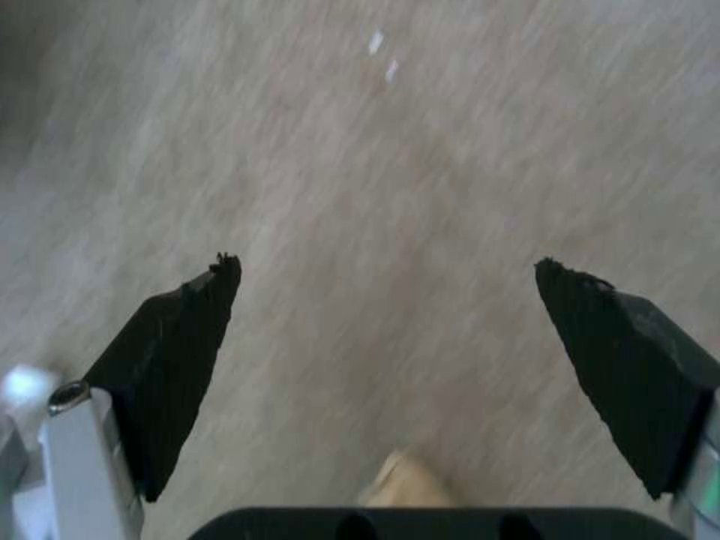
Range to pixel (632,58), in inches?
Around 11.5 in.
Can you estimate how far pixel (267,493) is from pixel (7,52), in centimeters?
Around 49.4 cm.
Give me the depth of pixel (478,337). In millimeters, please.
Around 271 mm.
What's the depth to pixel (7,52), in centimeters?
Around 42.7 cm.
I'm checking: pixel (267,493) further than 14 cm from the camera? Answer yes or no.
Yes.
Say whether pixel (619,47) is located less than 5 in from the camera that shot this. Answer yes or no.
No.
